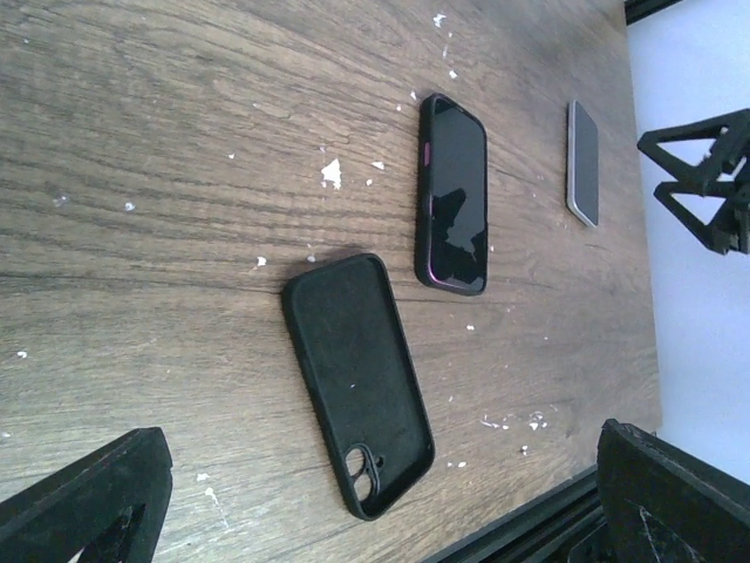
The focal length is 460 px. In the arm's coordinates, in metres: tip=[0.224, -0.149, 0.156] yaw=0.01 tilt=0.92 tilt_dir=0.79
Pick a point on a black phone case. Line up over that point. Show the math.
Black phone case: pixel (340, 305)
Going straight down, the gripper lands at: (153, 403)
Gap right in the image ≈ 0.102 m
Gap up in the image ≈ 0.051 m
Image right, in the arm's axes = (cos(yaw), sin(yaw)) = (cos(0.01), sin(0.01)) = (1.000, 0.010)
Image up, in the arm's axes = (-sin(yaw), cos(yaw)) = (-0.010, 1.000)
Move = gap right × image right + gap up × image up = 0.102 × (1.000, 0.010) + 0.051 × (-0.010, 1.000) = (0.101, 0.052) m
Goal = tip + move = (0.224, -0.149) + (0.101, 0.052) = (0.325, -0.097) m
Length of the move = √(0.101² + 0.052²) = 0.114 m
Lined up before moving (within 0.02 m)? 0.114 ≥ 0.02, so no
